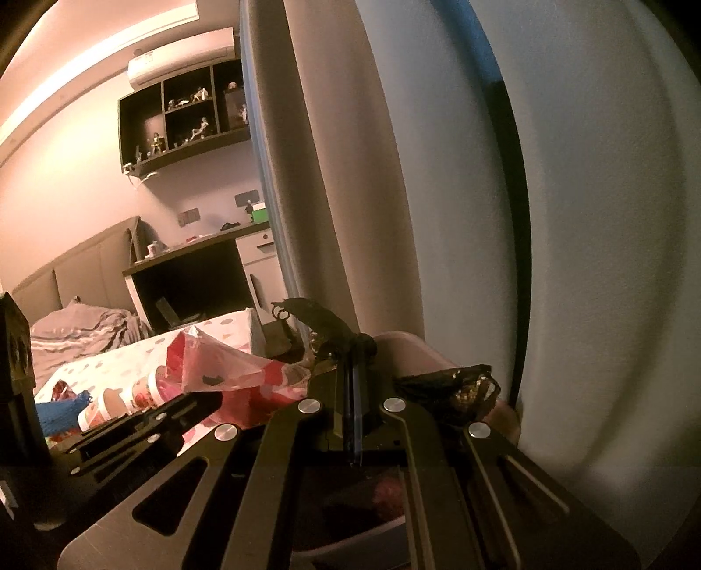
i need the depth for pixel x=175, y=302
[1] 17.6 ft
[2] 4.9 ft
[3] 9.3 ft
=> 2
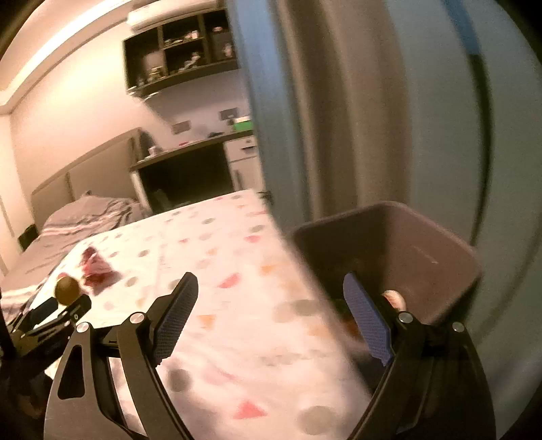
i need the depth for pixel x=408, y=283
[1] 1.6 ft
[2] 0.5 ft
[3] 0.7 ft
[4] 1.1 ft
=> 4
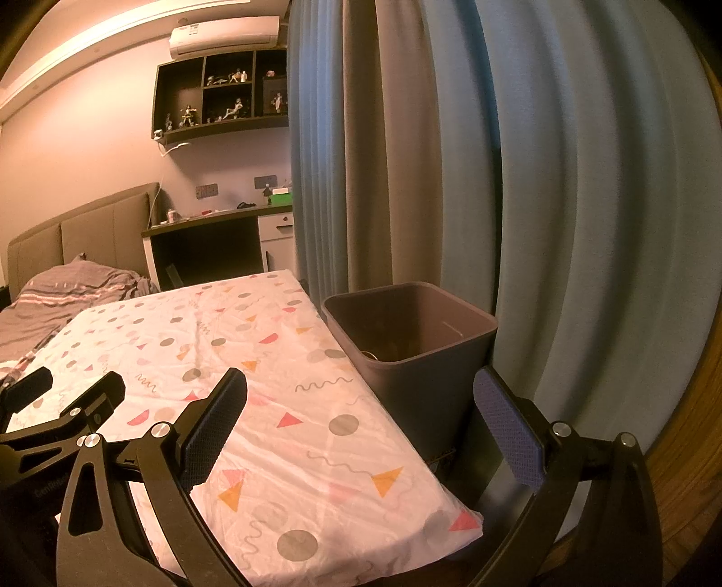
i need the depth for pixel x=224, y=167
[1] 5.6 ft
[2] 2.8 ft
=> 1
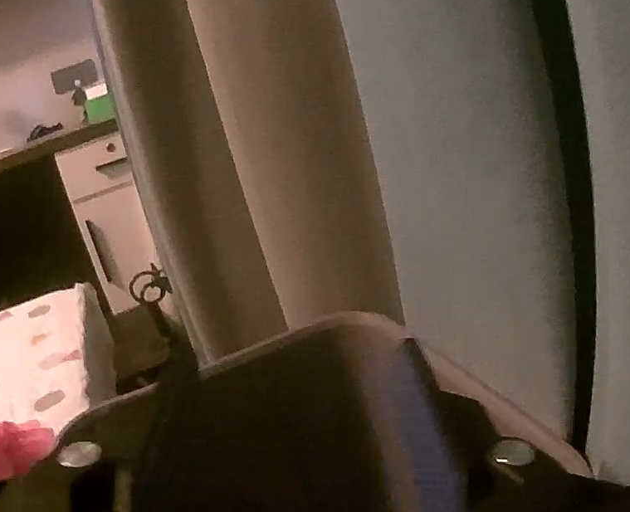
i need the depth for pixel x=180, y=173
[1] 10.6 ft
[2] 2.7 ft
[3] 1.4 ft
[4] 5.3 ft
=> 3
